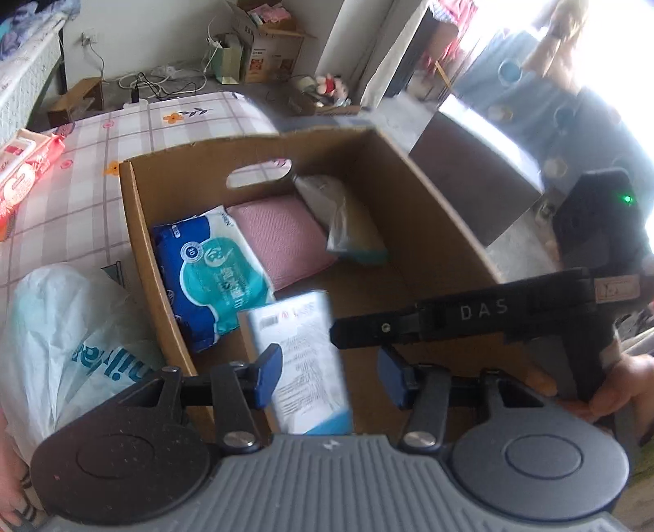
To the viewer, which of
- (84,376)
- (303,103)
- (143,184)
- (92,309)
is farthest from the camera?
(303,103)

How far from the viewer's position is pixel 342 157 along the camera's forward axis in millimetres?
361

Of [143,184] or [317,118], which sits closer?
[143,184]

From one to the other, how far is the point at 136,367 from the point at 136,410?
10.3 cm

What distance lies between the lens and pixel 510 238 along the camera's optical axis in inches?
56.84

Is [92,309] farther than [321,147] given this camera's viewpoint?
No

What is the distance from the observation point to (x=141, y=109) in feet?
1.294

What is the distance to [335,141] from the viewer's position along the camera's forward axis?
333 mm

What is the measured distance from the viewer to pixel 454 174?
115.0 centimetres

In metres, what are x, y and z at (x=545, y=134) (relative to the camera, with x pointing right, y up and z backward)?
(1.475, 0.996, -1.539)

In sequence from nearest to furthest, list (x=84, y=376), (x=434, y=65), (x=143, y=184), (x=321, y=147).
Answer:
(x=84, y=376)
(x=143, y=184)
(x=321, y=147)
(x=434, y=65)

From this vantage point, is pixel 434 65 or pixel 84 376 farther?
pixel 434 65

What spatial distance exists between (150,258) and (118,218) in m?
0.191

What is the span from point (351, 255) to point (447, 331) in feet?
0.685

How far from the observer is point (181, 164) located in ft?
0.797

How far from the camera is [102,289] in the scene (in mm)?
171

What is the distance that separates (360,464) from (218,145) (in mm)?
280

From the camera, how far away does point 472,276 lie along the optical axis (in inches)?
11.67

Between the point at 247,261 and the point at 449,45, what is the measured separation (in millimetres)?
2106

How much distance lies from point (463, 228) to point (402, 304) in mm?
115

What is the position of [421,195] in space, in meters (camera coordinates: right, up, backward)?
(0.100, 0.092, -0.317)

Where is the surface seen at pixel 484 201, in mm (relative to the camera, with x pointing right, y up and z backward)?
(651, 325, -1147)

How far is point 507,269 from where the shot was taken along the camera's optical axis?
4.244 ft
